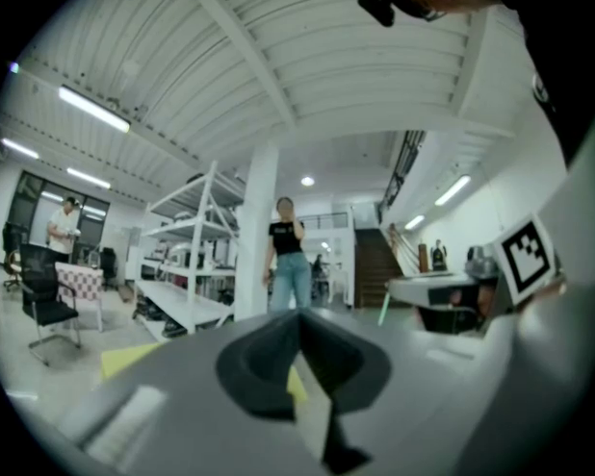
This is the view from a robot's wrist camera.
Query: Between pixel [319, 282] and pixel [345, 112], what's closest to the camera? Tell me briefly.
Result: Pixel [345, 112] is closest.
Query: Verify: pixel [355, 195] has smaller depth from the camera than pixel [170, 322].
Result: no
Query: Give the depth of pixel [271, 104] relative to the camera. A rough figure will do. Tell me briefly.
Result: The camera is 1.3 meters from pixel [271, 104].
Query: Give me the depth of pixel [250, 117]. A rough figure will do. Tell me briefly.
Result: It's 1.5 meters away.
